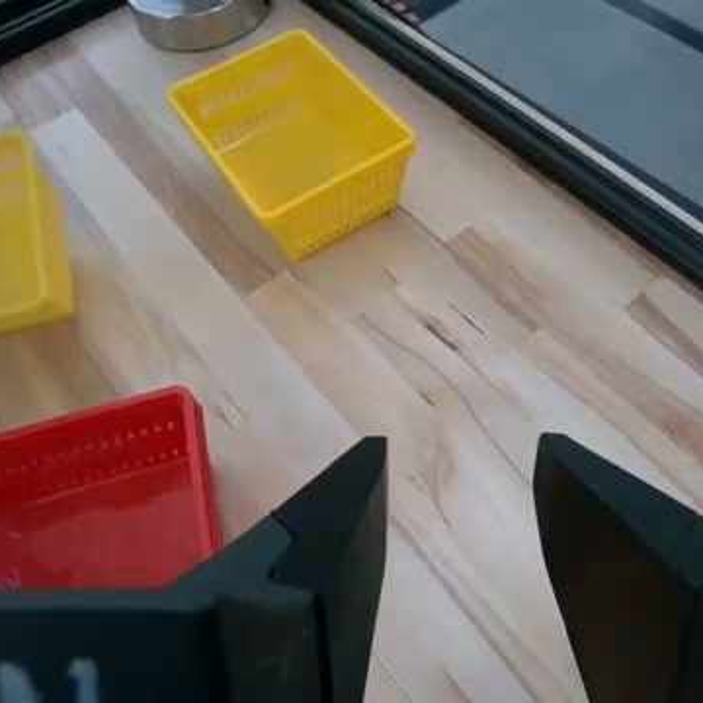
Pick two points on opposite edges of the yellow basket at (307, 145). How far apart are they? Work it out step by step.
Real size: about 14.9 cm
Opposite edges: (243, 53), (367, 219)
Size in the image = sqrt((367 - 243)^2 + (219 - 53)^2) = 207 px
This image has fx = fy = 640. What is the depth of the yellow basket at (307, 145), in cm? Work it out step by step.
Depth = focal length * real size / size in the image = 640 * 14.9 / 207 = 46.1 cm
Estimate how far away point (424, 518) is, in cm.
34.8
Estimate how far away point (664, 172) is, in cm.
160.2
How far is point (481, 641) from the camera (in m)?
0.316
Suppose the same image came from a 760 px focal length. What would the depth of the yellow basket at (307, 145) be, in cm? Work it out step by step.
Depth = focal length * real size / size in the image = 760 * 14.9 / 207 = 54.7 cm
